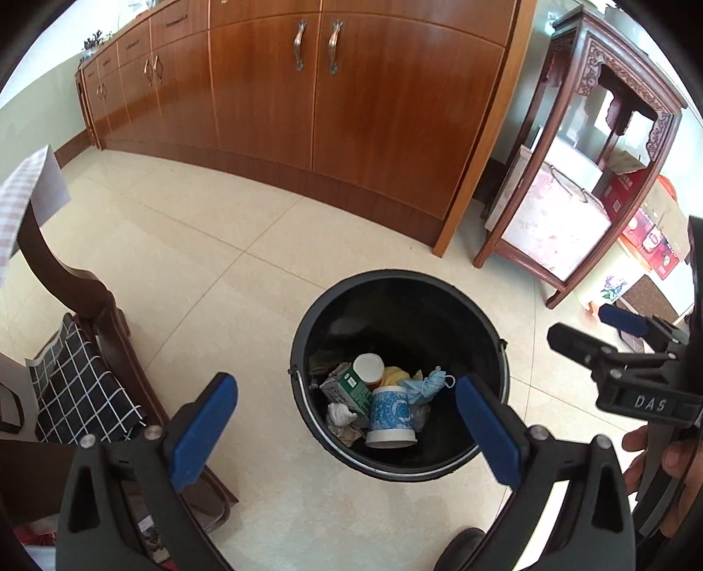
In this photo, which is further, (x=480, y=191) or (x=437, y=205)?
(x=480, y=191)

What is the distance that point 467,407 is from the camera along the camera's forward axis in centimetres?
9.4

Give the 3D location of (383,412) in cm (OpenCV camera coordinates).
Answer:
(5.5, 15.7, 34.9)

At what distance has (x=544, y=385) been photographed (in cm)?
50.4

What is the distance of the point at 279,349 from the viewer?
1.671ft

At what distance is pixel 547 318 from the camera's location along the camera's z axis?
0.621 metres

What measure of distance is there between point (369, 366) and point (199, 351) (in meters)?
0.341

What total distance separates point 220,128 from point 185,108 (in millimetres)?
205

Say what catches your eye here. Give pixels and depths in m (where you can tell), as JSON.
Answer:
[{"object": "white-lidded cup", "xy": [368, 367], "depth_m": 0.421}, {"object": "crumpled white tissue", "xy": [341, 413], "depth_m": 0.375}, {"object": "green carton", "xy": [349, 389], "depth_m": 0.383}, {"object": "blue patterned paper cup", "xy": [391, 415], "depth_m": 0.342}, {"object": "checked cushion", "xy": [84, 387]}, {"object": "wooden cabinet run", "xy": [352, 110], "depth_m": 0.497}]

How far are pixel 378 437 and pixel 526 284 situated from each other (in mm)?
662

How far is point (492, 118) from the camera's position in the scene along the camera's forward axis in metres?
0.369

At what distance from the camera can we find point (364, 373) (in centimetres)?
41.4

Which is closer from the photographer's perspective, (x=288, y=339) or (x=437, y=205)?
(x=288, y=339)

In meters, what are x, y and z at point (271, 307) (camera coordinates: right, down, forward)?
(-0.155, 0.017, 0.561)

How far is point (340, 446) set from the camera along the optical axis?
0.684 ft

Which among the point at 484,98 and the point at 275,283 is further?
the point at 275,283

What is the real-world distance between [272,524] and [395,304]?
42.2 centimetres

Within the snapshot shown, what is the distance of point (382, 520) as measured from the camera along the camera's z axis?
0.344 metres
